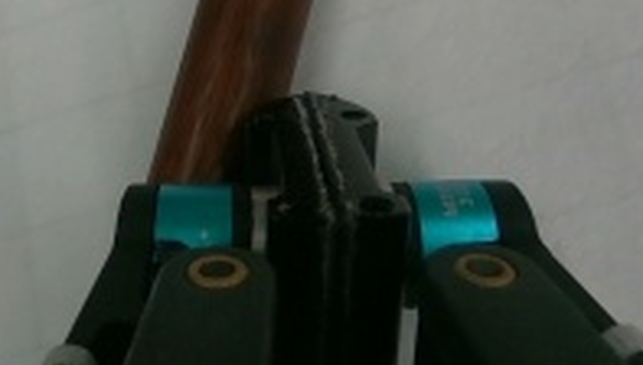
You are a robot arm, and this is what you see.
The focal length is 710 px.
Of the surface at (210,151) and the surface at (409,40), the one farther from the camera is the surface at (409,40).
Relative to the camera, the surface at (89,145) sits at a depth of 12 cm.
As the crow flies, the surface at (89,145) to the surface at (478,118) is 6 cm.
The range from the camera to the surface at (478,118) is 11 cm.
